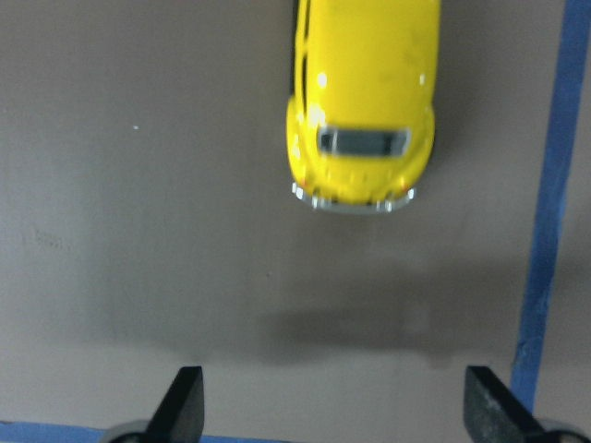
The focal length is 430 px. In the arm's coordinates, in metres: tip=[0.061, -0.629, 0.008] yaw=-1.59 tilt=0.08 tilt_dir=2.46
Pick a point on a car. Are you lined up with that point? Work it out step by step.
Car: pixel (362, 102)
Spot straight below the gripper: (330, 361)
Offset right in the image ≈ 0.008 m
Offset up in the image ≈ 0.096 m
Image right, in the arm's axes = (cos(yaw), sin(yaw)) = (cos(-1.59), sin(-1.59)) = (-0.019, -1.000)
Image up, in the arm's axes = (-sin(yaw), cos(yaw)) = (1.000, -0.019)
Move = offset right × image right + offset up × image up = 0.008 × (-0.019, -1.000) + 0.096 × (1.000, -0.019) = (0.096, -0.010) m
Target = tip + move = (0.061, -0.629) + (0.096, -0.010) = (0.157, -0.639) m
Length of the move = √(0.096² + (-0.010)²) = 0.097 m
Lined up (within 0.02 m)? 0.097 ≥ 0.02, so no
